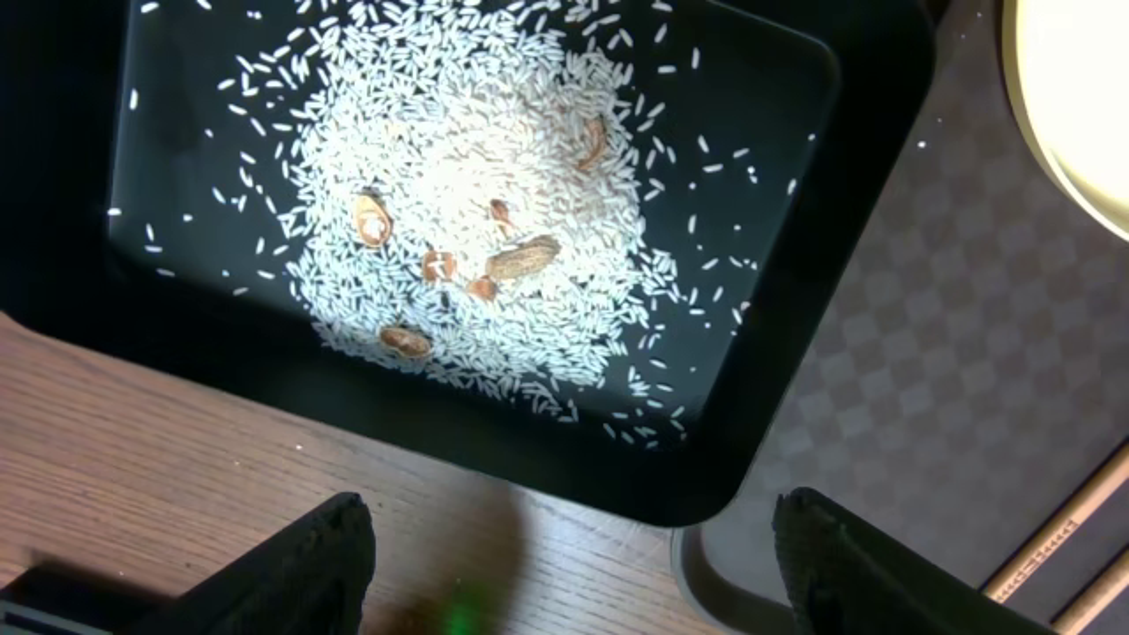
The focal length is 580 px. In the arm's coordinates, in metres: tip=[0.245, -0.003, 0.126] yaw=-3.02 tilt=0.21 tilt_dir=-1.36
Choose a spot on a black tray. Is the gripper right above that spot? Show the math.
Black tray: at (837, 55)
Where the gripper would land: (573, 320)
Error right in the picture ~ 0.089 m
Error up in the picture ~ 0.096 m
Picture right, in the arm's axes = (cos(yaw), sin(yaw)) = (cos(-3.02), sin(-3.02)) = (-0.993, -0.121)
Picture up, in the arm's axes = (-sin(yaw), cos(yaw)) = (0.121, -0.993)
Move = error right * picture right + error up * picture up = 0.089 * (-0.993, -0.121) + 0.096 * (0.121, -0.993) = (-0.077, -0.106) m
Target = tip + move = (0.245, -0.003) + (-0.077, -0.106) = (0.168, -0.109) m
Distance to move = sqrt((-0.077)**2 + (-0.106)**2) = 0.131 m
Lined up (within 0.02 m)? 0.131 >= 0.02, so no
